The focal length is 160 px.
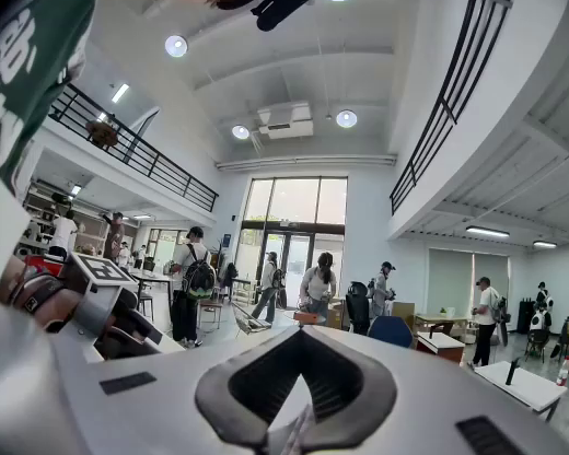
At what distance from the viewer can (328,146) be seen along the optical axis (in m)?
4.972

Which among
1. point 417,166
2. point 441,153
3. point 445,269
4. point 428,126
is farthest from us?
point 445,269

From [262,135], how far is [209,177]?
234.1 cm

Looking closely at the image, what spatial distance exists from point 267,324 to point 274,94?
17.722ft

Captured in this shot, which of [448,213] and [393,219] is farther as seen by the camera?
[393,219]

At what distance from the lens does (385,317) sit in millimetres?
1283

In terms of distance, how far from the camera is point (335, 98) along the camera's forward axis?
12.429 feet

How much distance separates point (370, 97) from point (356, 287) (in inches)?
184.23

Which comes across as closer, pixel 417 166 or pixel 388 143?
pixel 417 166

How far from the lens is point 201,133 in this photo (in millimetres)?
5017

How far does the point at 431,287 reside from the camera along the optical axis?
3.056 meters

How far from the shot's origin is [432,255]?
3.288 metres

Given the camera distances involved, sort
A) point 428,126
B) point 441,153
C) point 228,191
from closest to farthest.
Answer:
point 441,153 → point 428,126 → point 228,191

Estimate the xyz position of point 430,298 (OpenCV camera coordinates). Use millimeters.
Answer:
(3649, 1719, 2977)

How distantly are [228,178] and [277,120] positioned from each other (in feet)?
10.248

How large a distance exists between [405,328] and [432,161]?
85.55 inches

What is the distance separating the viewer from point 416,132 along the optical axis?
2.606m

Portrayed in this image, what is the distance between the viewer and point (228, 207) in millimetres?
5741

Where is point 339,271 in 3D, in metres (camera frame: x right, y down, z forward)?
(1.522, 1.223, 4.287)

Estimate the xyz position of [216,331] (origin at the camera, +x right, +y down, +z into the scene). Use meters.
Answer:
(-1.148, 1.652, 2.300)

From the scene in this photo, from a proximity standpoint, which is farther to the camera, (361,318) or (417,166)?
(417,166)

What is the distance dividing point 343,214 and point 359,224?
25.05 inches

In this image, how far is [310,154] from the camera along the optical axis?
15.911ft
